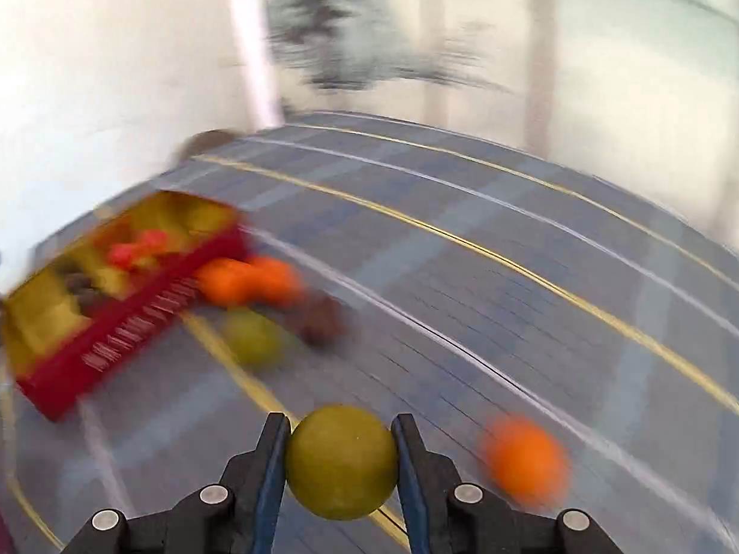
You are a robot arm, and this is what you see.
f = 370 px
The vertical direction in the picture that takes the green fruit @ (254, 340) to the yellow-green fruit @ (341, 453) is down.
Answer: to be horizontally centred in the photo, the green fruit @ (254, 340) moves right.
Pushing the yellow-green fruit @ (341, 453) to the green fruit @ (254, 340) moves it, in depth from the camera, farther
